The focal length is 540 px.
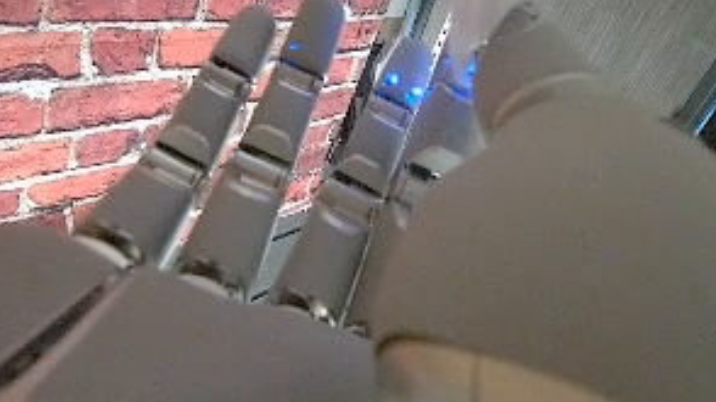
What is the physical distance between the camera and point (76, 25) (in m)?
0.60

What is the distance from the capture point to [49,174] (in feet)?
2.30

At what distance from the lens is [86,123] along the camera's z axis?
690 mm

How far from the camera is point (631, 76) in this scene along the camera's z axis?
1.68m

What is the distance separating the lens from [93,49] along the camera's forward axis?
636 millimetres

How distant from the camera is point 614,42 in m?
1.68
